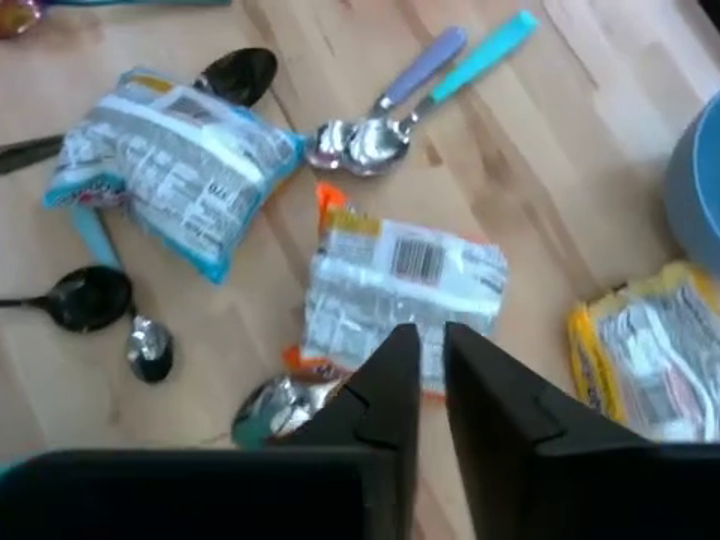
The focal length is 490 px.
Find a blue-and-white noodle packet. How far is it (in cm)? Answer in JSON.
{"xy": [173, 155], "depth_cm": 28.2}
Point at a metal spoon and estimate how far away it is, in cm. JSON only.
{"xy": [378, 143], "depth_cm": 34.3}
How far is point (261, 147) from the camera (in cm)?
30.8
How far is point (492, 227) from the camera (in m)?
0.36
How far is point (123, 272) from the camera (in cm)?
31.7
